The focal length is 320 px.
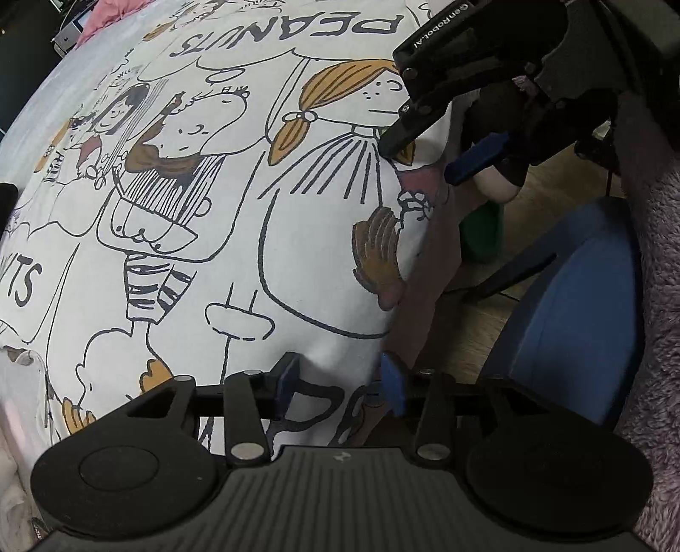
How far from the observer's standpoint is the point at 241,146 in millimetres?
203

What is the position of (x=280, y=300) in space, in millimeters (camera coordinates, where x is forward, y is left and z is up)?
(169, 34, -8)

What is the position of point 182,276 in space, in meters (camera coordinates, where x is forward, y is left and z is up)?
(0.179, 0.100, 0.006)

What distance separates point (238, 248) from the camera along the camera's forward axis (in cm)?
17.9

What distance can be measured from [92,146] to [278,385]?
14.43 inches

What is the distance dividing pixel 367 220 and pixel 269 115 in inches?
4.59

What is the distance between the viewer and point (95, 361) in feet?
0.555

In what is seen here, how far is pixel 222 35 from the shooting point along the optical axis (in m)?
0.277

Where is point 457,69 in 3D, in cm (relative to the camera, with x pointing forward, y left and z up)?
(12.8, -5.8, 11.1)

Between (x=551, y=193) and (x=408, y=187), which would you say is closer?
(x=408, y=187)

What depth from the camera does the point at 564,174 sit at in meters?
0.761

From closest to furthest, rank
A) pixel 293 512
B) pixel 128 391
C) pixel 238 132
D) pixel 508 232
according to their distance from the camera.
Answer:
1. pixel 293 512
2. pixel 128 391
3. pixel 238 132
4. pixel 508 232

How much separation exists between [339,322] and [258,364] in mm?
49

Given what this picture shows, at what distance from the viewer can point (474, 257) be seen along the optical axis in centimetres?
67.4

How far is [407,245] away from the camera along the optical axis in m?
0.188

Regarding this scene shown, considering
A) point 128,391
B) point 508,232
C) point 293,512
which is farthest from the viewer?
point 508,232

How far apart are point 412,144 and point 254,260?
0.126 meters

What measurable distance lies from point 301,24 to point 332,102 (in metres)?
0.151

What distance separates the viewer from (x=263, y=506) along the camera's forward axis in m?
0.046

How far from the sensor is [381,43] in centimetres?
22.1

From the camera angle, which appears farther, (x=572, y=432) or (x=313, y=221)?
(x=313, y=221)

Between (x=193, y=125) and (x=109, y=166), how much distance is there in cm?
10.3

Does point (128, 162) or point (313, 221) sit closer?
point (313, 221)
